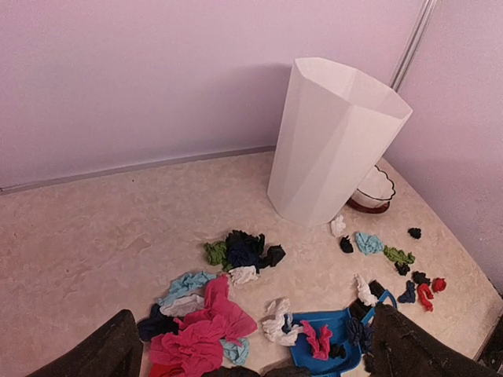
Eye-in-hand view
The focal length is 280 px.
1. In an image editor, if I drag the gripper horizontally until it overlaps the blue dustpan, which direction, left or right, do I drag?
(A) right
(B) left
(A)
2. From the camera's view, which side of the blue dustpan, right or left, is nearer to the gripper?
(A) right
(B) left
(B)
